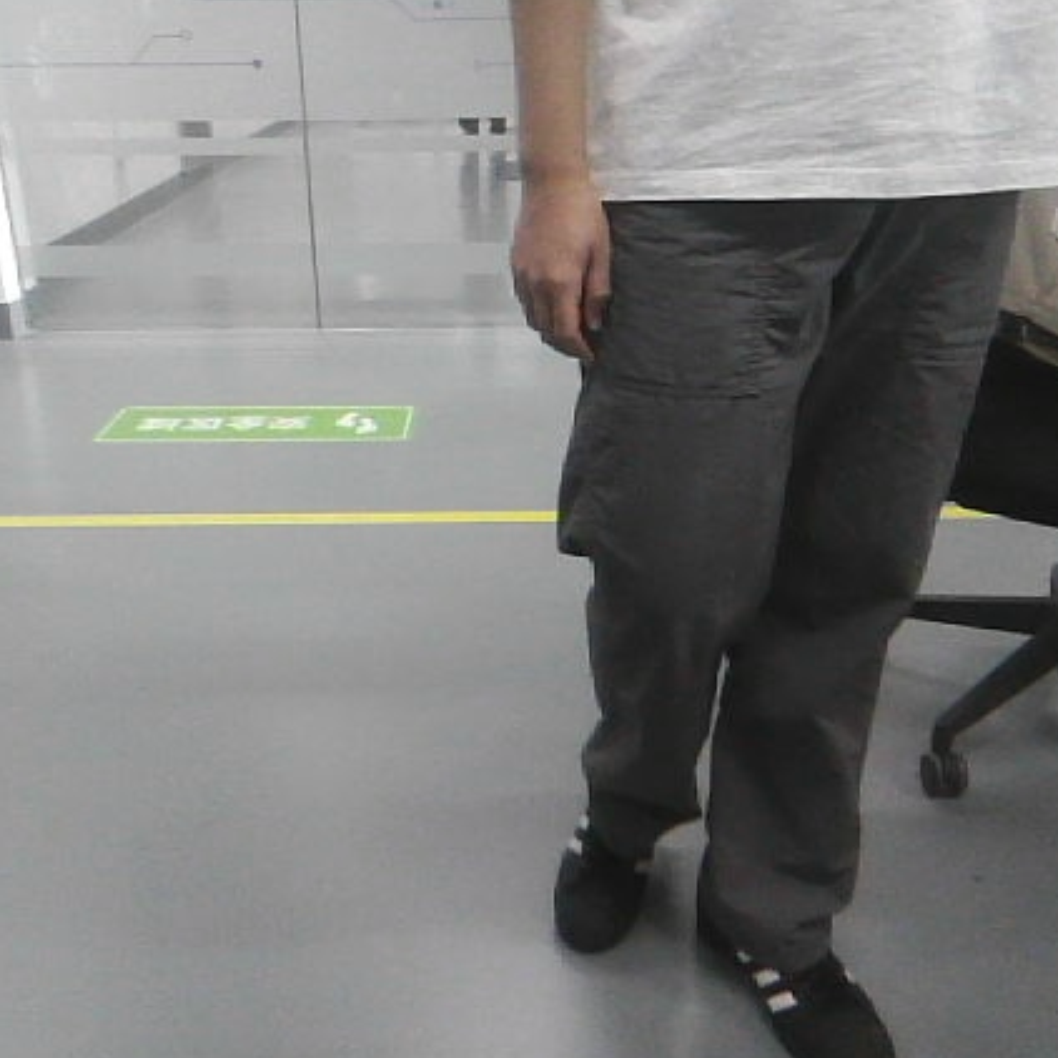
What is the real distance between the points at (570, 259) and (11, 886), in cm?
104.0
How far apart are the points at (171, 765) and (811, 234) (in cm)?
115.7
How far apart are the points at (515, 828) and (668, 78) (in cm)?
94.8
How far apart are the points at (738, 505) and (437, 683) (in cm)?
96.0
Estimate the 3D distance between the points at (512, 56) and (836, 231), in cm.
28.5
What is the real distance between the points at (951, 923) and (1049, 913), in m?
0.111
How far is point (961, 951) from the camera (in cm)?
135.7
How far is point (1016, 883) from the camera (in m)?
1.473
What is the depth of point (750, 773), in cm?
123.4
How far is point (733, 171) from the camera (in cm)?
92.2
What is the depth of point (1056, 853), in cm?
149.3
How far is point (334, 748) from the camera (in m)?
1.759
